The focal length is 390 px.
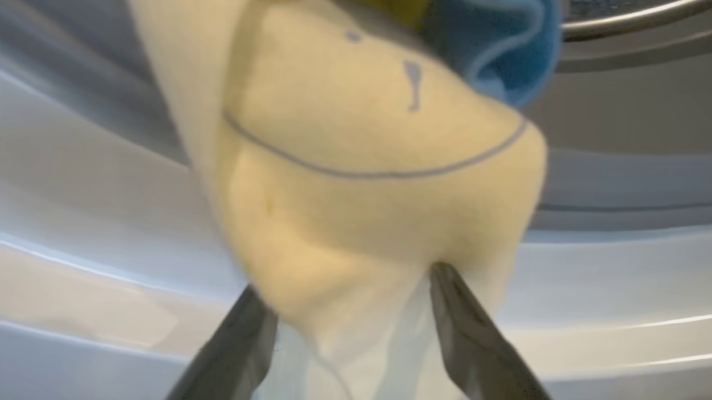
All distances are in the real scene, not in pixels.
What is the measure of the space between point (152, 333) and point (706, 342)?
0.199 m

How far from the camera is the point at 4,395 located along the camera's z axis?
0.172 metres

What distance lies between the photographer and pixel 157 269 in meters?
0.118

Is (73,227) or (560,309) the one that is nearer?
(73,227)

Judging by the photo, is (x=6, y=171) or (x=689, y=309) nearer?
(x=6, y=171)

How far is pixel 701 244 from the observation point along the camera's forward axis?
120mm

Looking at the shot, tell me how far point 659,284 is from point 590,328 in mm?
29

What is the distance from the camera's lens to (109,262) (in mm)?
114

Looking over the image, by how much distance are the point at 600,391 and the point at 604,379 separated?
0.078 ft

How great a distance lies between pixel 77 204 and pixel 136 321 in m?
0.047

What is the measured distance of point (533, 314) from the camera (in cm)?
14.5

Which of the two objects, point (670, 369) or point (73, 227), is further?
point (670, 369)

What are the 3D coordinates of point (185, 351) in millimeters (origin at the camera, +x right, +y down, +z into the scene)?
(-58, 52, 132)

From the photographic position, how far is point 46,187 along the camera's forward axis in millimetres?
90

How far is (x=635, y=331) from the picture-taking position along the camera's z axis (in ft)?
0.469

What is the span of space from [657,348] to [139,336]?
18.6 centimetres

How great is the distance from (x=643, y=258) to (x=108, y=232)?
0.162m

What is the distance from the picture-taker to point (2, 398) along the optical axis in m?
0.176

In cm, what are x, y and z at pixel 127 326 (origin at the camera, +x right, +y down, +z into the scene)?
(-7.3, 4.1, 12.3)

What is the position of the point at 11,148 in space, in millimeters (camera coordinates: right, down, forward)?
(-73, -11, 81)

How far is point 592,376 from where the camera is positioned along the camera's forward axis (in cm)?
14.7
